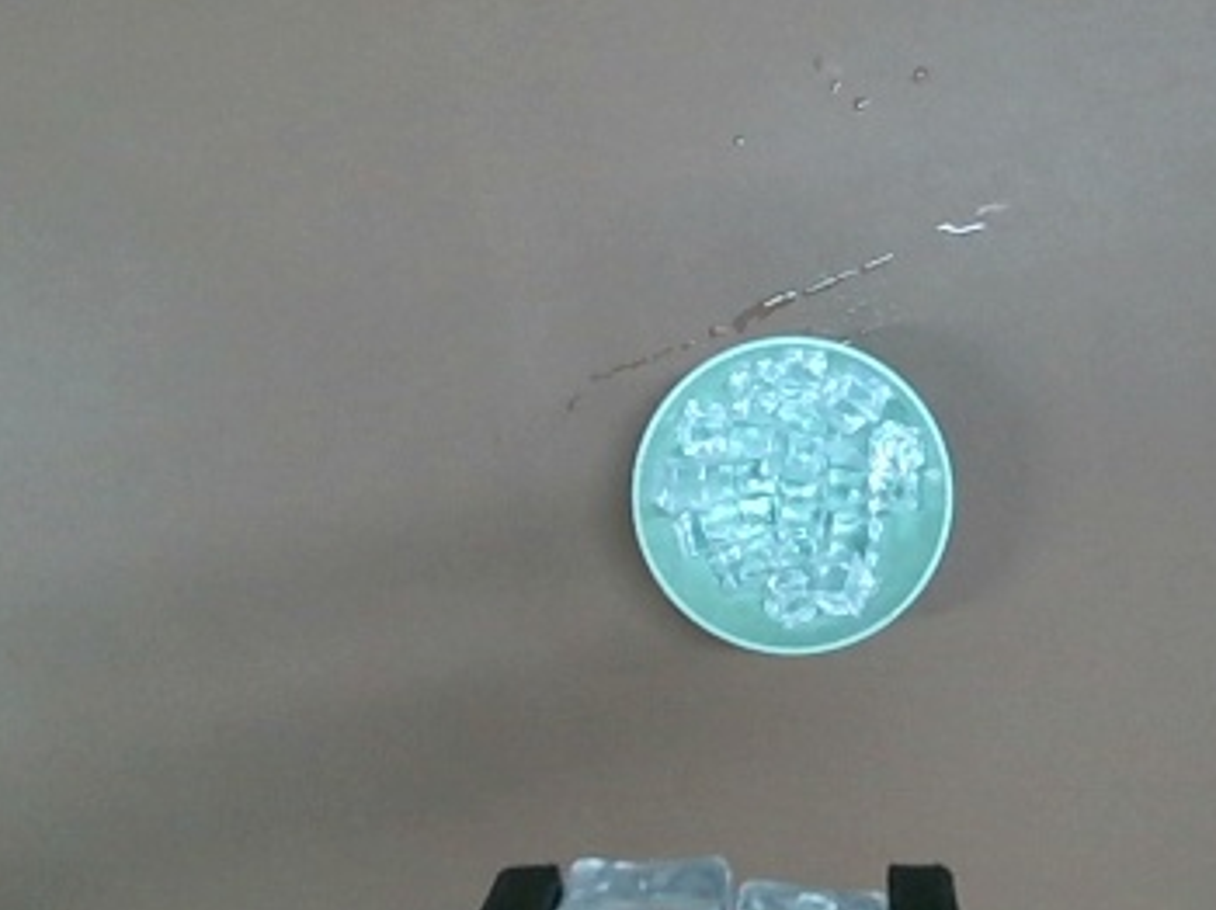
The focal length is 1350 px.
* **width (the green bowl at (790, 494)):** 0.136 m
